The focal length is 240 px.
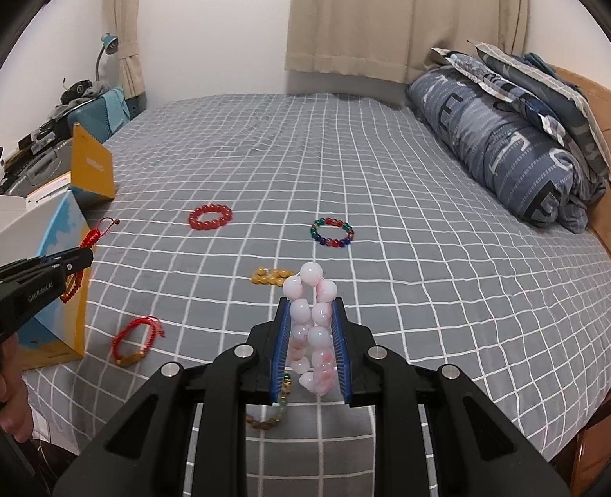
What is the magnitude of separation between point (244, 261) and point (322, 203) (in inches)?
7.37

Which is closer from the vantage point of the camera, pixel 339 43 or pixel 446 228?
pixel 446 228

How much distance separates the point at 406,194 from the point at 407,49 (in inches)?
30.05

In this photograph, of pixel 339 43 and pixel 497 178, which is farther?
pixel 339 43

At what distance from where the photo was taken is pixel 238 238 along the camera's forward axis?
1.137ft

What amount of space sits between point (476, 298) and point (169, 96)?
151.7 centimetres

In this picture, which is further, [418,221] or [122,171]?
[122,171]

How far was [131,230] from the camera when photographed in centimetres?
35.0

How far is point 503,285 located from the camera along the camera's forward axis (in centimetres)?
28.2

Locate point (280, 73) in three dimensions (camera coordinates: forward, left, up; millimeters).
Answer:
(929, 127, 833)

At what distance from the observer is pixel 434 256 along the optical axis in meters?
0.328

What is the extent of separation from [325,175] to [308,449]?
1.636 feet

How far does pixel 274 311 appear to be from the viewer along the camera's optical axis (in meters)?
0.260

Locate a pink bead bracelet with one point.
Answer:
(313,328)

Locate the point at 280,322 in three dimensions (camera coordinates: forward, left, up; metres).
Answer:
(0.093, 0.010, -0.030)

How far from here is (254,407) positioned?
0.182m

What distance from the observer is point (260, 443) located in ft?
0.508

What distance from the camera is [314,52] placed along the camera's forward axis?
784 millimetres
